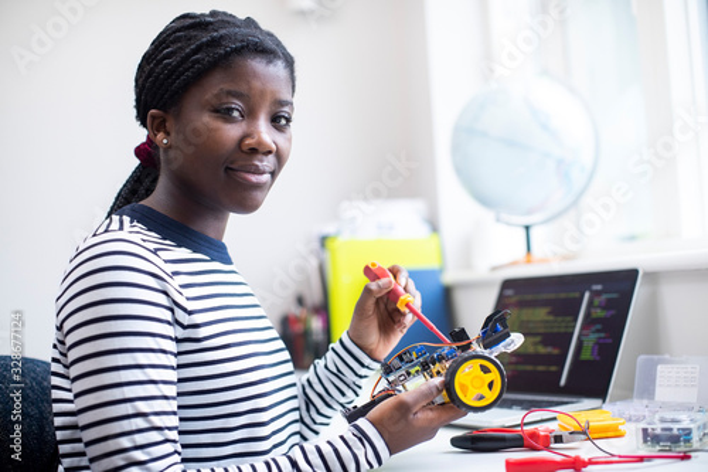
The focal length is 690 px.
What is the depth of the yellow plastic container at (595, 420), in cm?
88.0
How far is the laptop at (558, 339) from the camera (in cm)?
123.6
